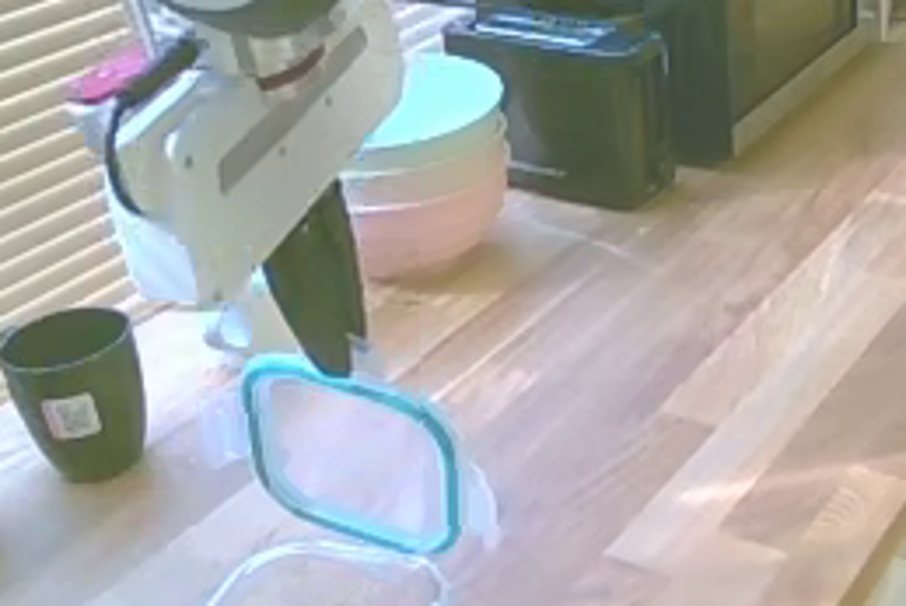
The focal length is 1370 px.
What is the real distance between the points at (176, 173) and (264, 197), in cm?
5.9
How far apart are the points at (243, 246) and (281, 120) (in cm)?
6.2
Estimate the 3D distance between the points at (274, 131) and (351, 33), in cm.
8.0
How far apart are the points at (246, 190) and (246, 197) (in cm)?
0.3
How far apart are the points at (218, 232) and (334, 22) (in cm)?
10.1
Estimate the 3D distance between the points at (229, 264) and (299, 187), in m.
0.06
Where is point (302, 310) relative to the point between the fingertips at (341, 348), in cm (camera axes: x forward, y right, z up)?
-3.0, -1.2, 2.1
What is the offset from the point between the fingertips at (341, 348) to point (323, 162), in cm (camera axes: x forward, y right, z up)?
-5.8, 0.5, 8.9
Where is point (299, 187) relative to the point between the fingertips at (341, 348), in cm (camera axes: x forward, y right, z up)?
-7.7, -0.2, 7.7
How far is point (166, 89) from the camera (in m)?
0.54
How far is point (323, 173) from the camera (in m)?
0.63
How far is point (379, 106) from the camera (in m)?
0.67
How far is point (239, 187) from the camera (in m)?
0.56
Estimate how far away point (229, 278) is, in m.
0.56
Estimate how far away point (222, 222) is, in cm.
55.4
